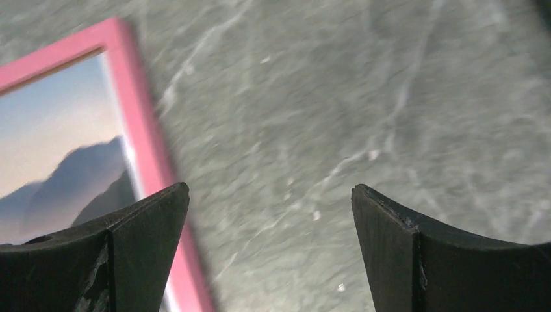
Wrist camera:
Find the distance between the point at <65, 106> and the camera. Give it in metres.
Seen from the camera, the point at <65, 106> lies at a depth of 0.29 m.

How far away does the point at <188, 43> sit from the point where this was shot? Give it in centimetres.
The camera sees the point at <188, 43> at a depth of 28 cm.

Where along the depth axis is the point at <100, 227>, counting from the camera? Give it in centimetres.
The point at <100, 227> appears at a camera distance of 9 cm.

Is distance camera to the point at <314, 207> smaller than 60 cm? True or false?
true

